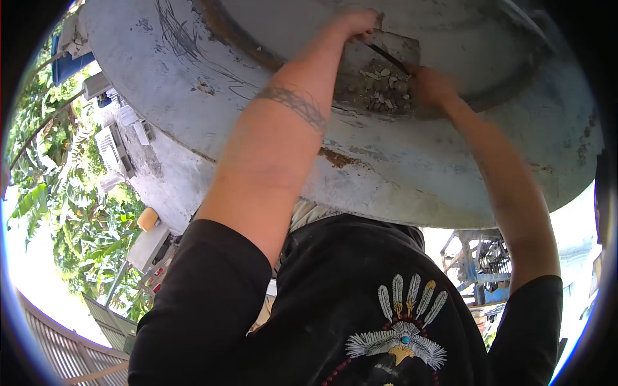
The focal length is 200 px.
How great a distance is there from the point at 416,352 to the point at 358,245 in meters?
0.18

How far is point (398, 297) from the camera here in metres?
0.16

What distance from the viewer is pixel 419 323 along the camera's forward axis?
130 millimetres

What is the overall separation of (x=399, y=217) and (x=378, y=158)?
14.4cm

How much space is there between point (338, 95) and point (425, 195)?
1.546 ft

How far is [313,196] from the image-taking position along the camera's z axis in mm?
273

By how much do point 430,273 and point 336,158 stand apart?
0.24 metres

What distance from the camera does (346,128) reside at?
452mm

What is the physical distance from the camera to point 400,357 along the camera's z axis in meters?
0.10

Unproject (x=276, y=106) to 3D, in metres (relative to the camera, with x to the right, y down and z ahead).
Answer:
(-0.027, -0.086, 0.167)

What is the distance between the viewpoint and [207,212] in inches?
5.70

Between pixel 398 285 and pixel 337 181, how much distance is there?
7.08 inches

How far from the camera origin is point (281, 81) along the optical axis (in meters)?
0.17

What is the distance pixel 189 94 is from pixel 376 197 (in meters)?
0.38

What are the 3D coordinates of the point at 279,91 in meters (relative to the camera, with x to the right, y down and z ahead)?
(-0.026, -0.103, 0.169)

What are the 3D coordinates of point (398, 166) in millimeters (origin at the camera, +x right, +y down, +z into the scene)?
(174, -64, 345)

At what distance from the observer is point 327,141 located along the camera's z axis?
383mm

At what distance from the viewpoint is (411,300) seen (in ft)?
0.49
